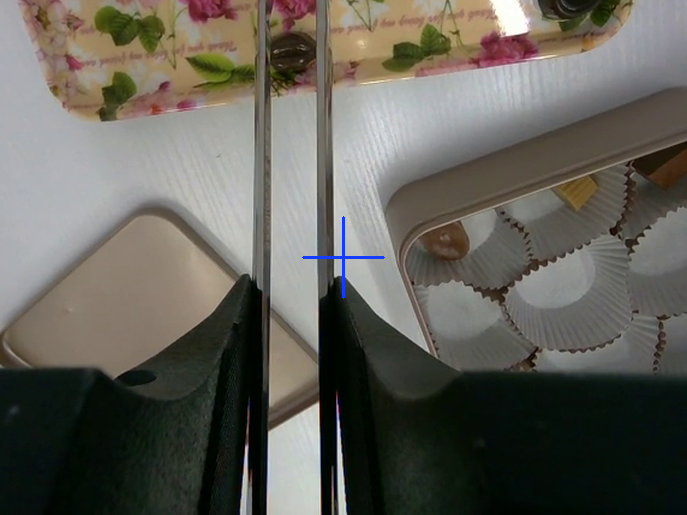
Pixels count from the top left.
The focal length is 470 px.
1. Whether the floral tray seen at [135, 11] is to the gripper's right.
No
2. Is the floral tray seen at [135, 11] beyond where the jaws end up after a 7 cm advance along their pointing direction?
Yes
